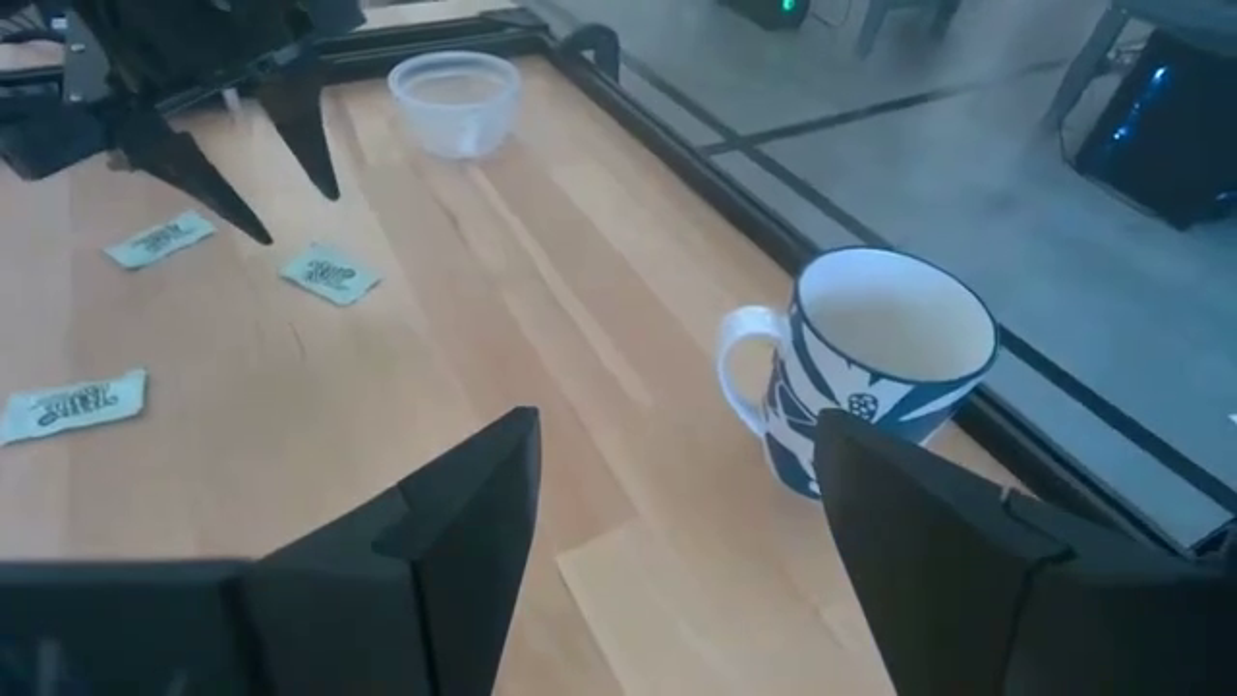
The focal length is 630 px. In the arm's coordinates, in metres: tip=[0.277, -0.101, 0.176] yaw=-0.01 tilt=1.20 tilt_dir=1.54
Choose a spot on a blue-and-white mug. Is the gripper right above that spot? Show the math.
Blue-and-white mug: pixel (882, 337)
Where the gripper would land: below the image
Error right in the image ≈ 0.124 m
Error up in the image ≈ 0.165 m
Image right, in the arm's axes = (cos(yaw), sin(yaw)) = (cos(-0.01), sin(-0.01)) = (1.000, -0.010)
Image up, in the arm's axes = (-sin(yaw), cos(yaw)) = (0.010, 1.000)
Move = error right * image right + error up * image up = 0.124 * (1.000, -0.010) + 0.165 * (0.010, 1.000) = (0.126, 0.164) m
New position = tip + move = (0.277, -0.101) + (0.126, 0.164) = (0.403, 0.063) m
Distance to move = sqrt(0.126^2 + 0.164^2) = 0.207 m
Lined up (within 0.02 m)? 0.207 >= 0.02, so no
